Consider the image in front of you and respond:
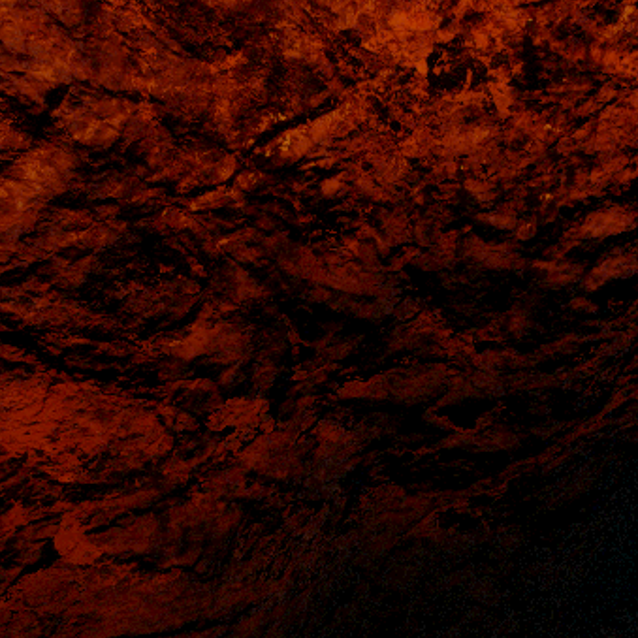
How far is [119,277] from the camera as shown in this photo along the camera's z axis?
1.36 metres

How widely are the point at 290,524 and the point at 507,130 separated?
3.97ft

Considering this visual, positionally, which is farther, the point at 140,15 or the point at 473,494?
the point at 473,494

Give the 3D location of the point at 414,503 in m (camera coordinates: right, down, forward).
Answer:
(0.34, 0.64, 2.00)

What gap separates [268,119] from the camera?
140 centimetres

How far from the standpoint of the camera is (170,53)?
4.25 ft

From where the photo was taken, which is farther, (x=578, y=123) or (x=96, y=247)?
(x=578, y=123)

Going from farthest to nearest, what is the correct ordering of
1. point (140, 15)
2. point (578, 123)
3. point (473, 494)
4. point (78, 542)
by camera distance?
point (473, 494), point (578, 123), point (78, 542), point (140, 15)

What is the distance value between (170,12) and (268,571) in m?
1.38

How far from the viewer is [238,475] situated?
1583mm

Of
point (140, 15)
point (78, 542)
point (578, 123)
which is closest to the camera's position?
point (140, 15)

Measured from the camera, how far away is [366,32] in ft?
4.61

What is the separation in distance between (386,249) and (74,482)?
94 cm

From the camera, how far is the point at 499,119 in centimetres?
149

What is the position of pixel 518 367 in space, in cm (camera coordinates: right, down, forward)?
(61, 15, 178)

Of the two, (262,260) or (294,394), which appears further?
(294,394)

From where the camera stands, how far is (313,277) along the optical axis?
1542mm

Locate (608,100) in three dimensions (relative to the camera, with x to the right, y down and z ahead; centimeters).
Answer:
(72, -53, 149)

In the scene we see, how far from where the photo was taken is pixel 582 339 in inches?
69.4

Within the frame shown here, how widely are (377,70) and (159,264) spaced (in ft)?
2.17

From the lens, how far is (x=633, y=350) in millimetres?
1906

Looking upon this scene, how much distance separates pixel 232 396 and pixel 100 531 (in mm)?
440

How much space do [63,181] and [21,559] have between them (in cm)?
81
